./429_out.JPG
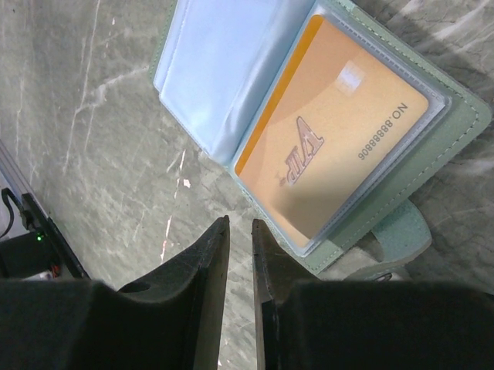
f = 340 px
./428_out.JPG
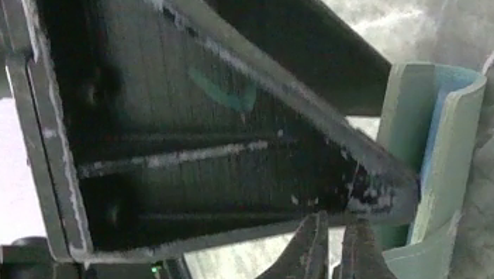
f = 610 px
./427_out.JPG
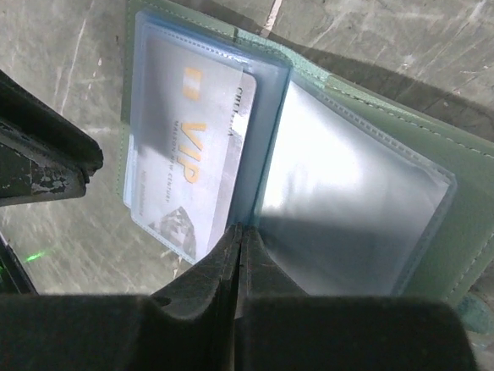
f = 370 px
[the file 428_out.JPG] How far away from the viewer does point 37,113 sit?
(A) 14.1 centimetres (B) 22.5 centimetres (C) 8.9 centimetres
A
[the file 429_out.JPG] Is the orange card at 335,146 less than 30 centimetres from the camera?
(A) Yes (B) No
A
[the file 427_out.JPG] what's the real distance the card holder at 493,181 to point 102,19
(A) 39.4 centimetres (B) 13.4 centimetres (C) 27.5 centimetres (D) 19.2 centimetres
D
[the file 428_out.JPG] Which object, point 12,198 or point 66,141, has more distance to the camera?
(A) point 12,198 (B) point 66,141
A
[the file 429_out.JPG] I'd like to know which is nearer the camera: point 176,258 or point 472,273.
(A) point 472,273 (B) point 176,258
B
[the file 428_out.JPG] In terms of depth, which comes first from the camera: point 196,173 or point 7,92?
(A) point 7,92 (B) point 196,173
B
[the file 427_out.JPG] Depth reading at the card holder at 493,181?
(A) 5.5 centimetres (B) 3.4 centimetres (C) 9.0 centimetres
C
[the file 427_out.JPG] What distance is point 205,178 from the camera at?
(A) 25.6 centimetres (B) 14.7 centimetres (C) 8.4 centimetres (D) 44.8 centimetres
B
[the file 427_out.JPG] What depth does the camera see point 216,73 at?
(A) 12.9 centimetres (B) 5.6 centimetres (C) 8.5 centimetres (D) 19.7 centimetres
A
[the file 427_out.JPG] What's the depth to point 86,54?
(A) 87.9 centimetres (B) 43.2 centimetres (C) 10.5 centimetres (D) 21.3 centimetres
D
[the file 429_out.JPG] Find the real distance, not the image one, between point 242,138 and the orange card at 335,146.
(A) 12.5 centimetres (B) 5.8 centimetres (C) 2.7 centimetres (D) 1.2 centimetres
B
